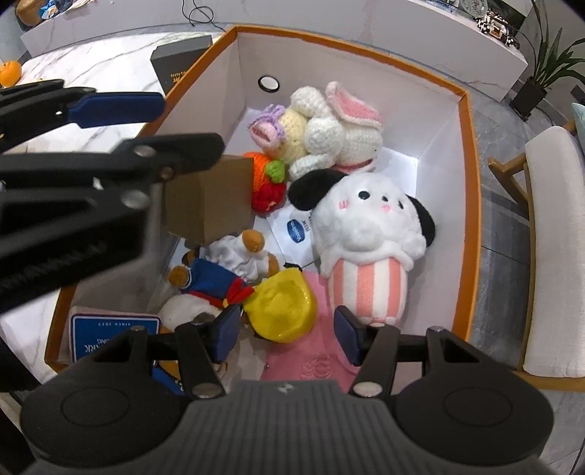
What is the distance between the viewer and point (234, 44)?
0.19 metres

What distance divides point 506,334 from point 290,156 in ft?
2.58

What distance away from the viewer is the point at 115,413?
4.0 centimetres

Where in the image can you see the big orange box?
(472, 154)

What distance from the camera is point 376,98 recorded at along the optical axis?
21.4cm

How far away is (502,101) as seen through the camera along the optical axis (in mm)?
880

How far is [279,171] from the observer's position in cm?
21.2

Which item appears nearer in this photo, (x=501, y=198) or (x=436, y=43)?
(x=501, y=198)

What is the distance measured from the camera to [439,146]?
0.21m

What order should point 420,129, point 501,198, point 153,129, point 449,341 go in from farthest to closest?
point 501,198 → point 420,129 → point 153,129 → point 449,341

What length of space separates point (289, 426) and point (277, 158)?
7.91 inches

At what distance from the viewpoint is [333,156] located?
202 millimetres

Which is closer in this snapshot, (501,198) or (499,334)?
(499,334)

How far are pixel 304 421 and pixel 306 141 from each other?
0.19m

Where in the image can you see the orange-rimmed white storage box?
[472, 190]

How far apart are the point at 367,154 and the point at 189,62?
0.22 meters

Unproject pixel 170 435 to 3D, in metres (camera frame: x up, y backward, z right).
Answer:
(-0.036, -0.038, -0.022)

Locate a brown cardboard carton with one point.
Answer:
(216,205)

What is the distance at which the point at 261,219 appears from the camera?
0.744 feet

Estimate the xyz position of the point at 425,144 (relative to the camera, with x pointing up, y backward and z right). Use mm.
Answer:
(97, -235, 136)
